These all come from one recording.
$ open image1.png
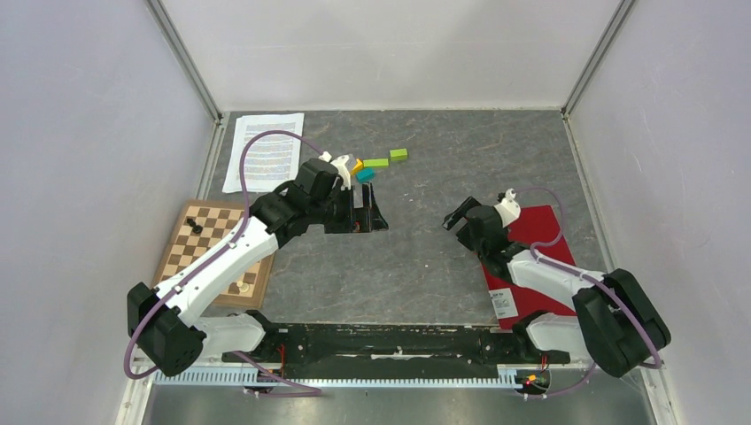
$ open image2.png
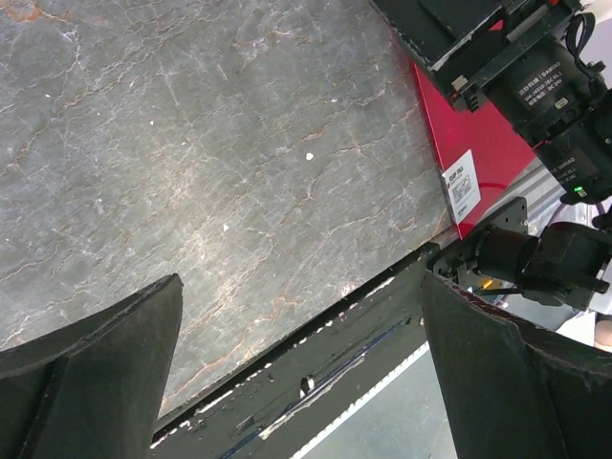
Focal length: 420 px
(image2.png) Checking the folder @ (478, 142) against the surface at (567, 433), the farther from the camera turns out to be the folder @ (478, 142).
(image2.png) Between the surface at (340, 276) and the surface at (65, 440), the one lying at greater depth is the surface at (340, 276).
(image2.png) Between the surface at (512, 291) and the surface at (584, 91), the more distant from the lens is the surface at (512, 291).
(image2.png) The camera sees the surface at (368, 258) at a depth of 17.2 in.
